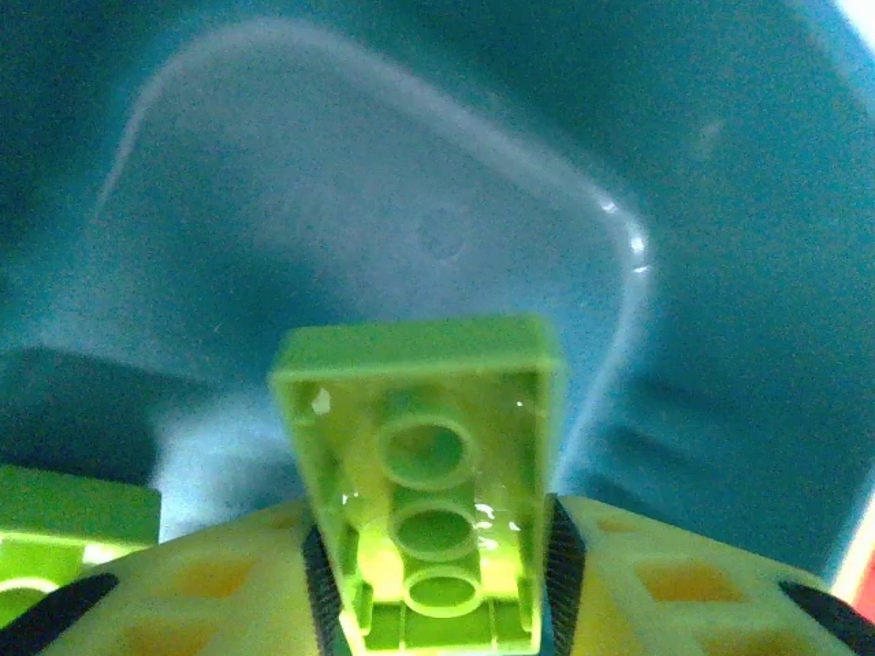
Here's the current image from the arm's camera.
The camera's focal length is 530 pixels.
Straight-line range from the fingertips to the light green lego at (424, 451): 3 cm.
